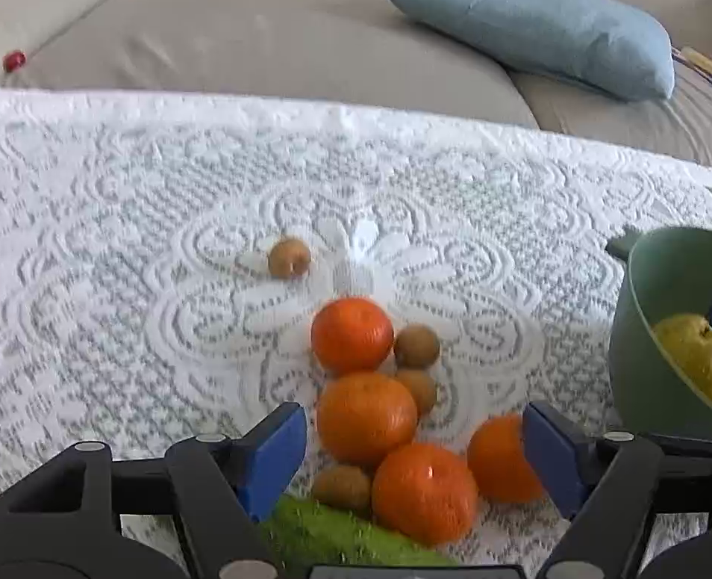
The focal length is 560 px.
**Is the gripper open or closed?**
It is open.

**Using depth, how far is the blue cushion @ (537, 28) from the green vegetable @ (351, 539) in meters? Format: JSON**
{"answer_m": 0.756}

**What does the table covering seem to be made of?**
It seems to be made of lace fabric.

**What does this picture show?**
A gripper with blue pads reaches over a table where round orange fruits, small brown round items and a bumpy green vegetable lie near a green container, with a sofa behind.

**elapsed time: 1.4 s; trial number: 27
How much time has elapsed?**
1.4 s

